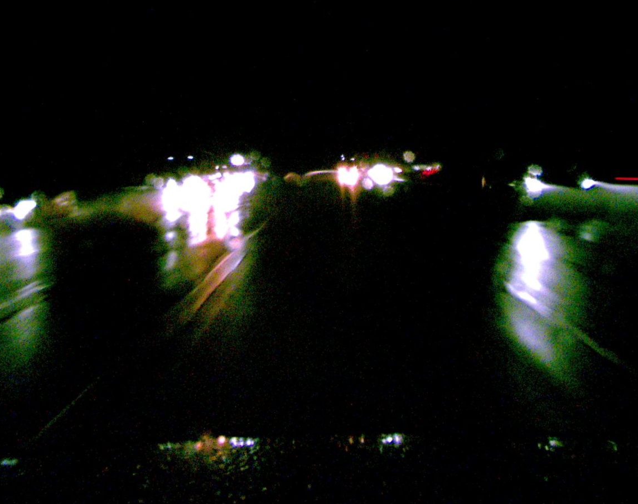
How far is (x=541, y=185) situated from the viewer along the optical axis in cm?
1826

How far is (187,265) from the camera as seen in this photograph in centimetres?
938

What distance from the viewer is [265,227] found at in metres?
15.1

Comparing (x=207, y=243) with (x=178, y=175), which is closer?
(x=207, y=243)

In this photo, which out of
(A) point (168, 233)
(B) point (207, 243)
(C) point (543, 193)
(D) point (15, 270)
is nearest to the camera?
(D) point (15, 270)

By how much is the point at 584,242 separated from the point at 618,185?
445 inches

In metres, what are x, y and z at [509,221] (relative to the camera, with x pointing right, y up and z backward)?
(5.60, 0.89, -15.00)

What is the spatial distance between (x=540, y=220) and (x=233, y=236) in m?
8.95

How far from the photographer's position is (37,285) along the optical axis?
8.00 metres

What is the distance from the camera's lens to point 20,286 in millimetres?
7957

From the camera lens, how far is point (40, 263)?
10.0 metres

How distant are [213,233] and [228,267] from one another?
15.4ft

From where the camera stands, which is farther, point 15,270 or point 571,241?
point 571,241

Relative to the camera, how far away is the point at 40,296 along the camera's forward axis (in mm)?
7242

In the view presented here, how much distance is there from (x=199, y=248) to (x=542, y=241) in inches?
295

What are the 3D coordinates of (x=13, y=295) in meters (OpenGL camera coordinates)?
(-4.37, -0.61, -7.42)

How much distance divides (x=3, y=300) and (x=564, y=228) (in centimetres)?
1226

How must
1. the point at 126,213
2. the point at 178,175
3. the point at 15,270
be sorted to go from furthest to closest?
the point at 178,175 → the point at 126,213 → the point at 15,270

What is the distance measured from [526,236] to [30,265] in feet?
34.8

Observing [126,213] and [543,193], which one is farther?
[126,213]

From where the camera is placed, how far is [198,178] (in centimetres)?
4582

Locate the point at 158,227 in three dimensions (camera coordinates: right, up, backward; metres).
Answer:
(-4.83, 0.73, -15.32)

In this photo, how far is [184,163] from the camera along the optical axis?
47147 millimetres
